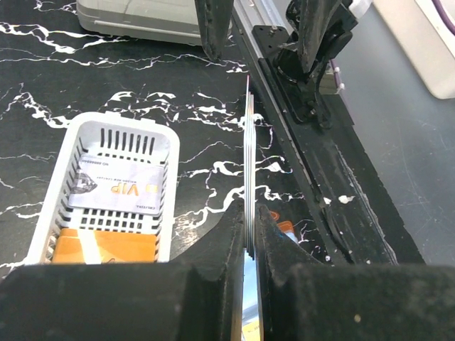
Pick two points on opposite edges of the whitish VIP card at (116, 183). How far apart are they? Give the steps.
Physical span: about 5.6 cm
Endpoints: (113, 210), (119, 159)
Apparent span = sqrt((119 - 113)^2 + (210 - 159)^2) = 51 px
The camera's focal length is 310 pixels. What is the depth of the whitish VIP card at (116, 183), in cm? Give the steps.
Distance = focal length * physical span / apparent span = 310 * 5.6 / 51 = 34.0 cm
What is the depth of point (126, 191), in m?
0.319
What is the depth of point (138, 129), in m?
0.325
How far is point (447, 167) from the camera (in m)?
0.569
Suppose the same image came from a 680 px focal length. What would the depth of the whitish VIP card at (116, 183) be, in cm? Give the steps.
Distance = focal length * physical span / apparent span = 680 * 5.6 / 51 = 74.7 cm
